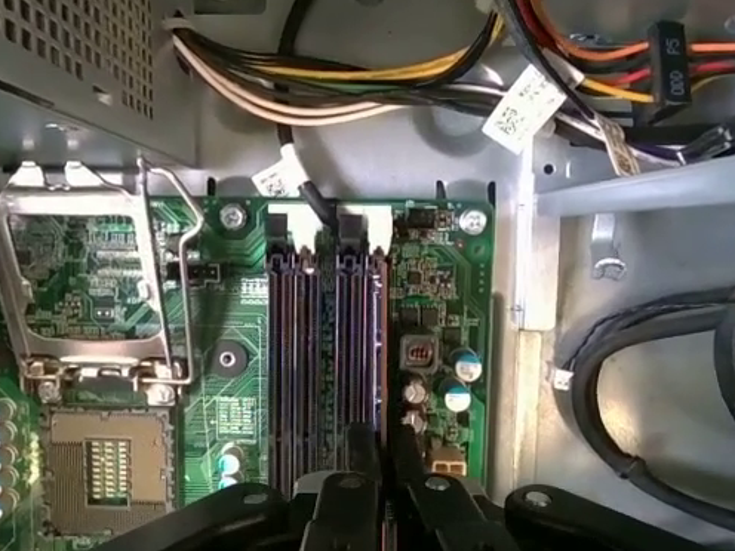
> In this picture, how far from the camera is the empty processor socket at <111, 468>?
Approx. 178 mm
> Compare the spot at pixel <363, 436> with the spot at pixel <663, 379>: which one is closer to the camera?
The spot at pixel <363, 436>
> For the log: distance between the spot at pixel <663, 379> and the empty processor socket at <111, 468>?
Approx. 182 mm
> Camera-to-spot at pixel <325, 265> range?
Approx. 165 mm
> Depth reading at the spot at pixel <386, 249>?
Approx. 162 mm
